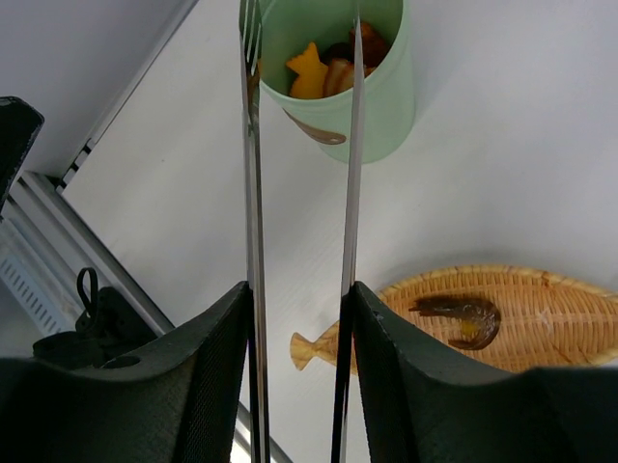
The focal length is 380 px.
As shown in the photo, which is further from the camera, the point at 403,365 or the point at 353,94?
the point at 353,94

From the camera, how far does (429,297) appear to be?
1.076ft

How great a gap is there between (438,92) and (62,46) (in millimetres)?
420

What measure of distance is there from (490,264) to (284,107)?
20.6 centimetres

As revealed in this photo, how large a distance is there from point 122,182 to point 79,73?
148mm

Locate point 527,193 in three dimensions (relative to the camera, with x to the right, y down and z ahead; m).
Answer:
(0.191, -0.036, 0.328)

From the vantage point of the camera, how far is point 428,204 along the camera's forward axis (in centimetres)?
35.1

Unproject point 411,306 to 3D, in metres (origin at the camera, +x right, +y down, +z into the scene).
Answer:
(0.090, 0.063, 0.331)

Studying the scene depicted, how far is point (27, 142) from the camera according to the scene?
13.4 cm

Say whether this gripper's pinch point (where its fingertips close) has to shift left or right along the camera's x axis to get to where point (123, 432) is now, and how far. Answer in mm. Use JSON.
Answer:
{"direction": "left", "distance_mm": 22}

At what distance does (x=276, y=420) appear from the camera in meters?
0.38

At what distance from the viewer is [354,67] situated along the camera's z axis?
0.29 m

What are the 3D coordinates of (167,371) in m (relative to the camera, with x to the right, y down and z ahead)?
(-0.025, 0.024, 0.066)

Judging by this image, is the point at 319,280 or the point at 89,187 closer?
the point at 319,280

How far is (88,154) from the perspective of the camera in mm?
497

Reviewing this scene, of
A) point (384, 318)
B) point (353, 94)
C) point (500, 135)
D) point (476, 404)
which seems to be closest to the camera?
point (476, 404)

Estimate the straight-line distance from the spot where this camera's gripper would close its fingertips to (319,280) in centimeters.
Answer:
22.8

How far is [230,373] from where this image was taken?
109 millimetres

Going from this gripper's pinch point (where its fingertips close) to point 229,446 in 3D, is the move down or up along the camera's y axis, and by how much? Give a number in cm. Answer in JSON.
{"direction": "down", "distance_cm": 4.3}

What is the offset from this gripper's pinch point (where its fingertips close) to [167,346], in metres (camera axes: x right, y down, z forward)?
(-0.028, 0.005, -0.065)

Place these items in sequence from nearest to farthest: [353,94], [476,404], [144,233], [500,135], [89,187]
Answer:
[476,404], [353,94], [500,135], [144,233], [89,187]

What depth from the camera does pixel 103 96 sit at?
505mm

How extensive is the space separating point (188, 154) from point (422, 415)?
1.367ft

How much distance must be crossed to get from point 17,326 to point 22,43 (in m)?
0.34

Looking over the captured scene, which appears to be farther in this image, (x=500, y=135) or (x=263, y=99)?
(x=263, y=99)

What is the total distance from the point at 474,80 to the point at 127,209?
0.40m

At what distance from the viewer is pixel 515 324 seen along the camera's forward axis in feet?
1.03
